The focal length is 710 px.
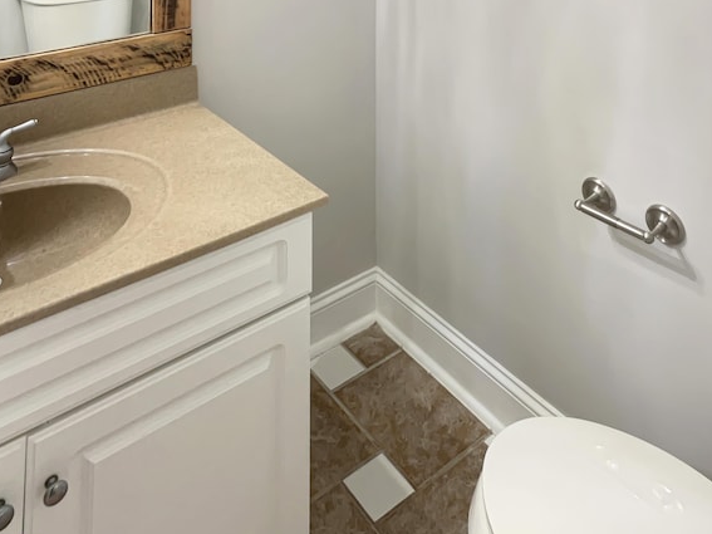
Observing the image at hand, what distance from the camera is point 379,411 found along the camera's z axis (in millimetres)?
1782

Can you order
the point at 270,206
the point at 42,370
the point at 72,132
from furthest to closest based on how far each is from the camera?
the point at 72,132, the point at 270,206, the point at 42,370

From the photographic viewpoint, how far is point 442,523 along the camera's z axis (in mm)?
1531

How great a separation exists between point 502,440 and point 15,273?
78 cm

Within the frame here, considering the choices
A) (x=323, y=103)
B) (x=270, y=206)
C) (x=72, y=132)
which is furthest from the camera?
(x=323, y=103)

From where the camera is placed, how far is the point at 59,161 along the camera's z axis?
113 centimetres

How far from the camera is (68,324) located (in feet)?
2.78

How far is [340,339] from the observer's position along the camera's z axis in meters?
1.99

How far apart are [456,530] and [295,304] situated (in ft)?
2.39

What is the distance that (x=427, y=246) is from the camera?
5.81 feet

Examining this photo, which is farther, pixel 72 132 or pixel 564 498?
pixel 72 132

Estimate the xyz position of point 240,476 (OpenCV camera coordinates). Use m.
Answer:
(-0.19, 0.34, 1.16)

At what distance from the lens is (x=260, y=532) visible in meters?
1.25

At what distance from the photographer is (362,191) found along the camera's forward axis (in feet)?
6.02

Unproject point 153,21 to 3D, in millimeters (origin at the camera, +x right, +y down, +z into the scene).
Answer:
(-354, -428, 1243)

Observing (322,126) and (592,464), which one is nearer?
(592,464)

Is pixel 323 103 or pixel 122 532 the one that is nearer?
pixel 122 532

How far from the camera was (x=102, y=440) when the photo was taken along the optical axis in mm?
952

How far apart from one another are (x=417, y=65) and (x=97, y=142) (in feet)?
2.39

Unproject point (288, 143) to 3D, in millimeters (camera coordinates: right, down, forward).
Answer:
(-154, -280, 1615)

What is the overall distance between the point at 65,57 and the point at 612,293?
1.04m

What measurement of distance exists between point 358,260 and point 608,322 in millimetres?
766

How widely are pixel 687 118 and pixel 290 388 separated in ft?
2.44
